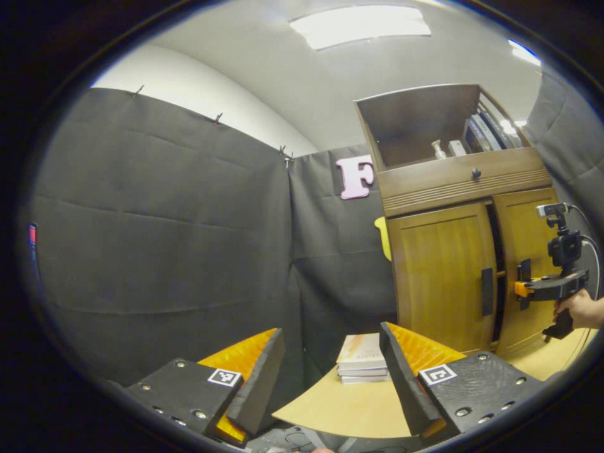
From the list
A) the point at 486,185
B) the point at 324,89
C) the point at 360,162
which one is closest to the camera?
the point at 486,185

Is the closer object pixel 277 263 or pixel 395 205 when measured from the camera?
pixel 395 205

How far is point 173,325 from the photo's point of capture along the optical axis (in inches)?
21.66

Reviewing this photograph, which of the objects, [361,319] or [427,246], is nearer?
[427,246]

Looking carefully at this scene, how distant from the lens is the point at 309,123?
2.596 metres

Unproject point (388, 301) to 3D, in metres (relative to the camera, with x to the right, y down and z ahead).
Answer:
(0.454, 0.458, 0.940)

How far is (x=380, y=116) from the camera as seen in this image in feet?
2.435

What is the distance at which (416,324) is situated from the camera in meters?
0.397

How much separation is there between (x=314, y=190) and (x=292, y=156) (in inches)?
17.06

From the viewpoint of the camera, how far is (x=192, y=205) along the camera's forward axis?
78.0 centimetres

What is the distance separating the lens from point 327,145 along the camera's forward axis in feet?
10.005

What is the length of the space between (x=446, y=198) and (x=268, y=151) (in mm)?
1222

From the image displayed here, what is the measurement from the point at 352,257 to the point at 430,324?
702 millimetres

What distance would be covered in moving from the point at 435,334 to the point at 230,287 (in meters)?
0.797

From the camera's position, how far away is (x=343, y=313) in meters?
1.026

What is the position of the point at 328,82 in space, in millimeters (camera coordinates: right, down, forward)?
(234, -1950, 1810)

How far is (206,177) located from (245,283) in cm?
59.7

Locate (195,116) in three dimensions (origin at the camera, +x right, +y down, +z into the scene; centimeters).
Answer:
(-61.1, -68.0, 84.6)

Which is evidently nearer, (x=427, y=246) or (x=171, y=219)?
(x=427, y=246)

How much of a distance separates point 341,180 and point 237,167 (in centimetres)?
63.8

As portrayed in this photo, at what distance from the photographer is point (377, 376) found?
1.337 ft

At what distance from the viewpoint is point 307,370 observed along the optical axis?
1.048 meters

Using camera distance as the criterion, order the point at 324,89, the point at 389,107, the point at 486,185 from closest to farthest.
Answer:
1. the point at 486,185
2. the point at 389,107
3. the point at 324,89
